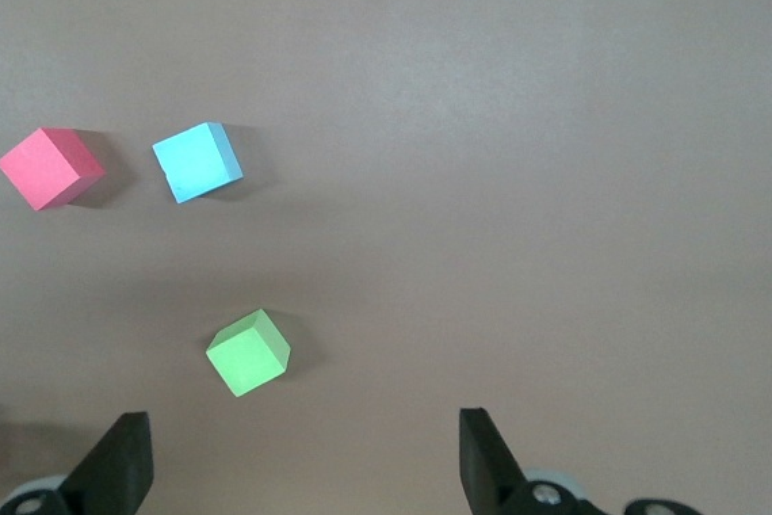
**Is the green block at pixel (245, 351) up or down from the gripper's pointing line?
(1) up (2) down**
2

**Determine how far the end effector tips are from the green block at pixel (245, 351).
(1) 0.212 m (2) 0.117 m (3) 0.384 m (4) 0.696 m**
3

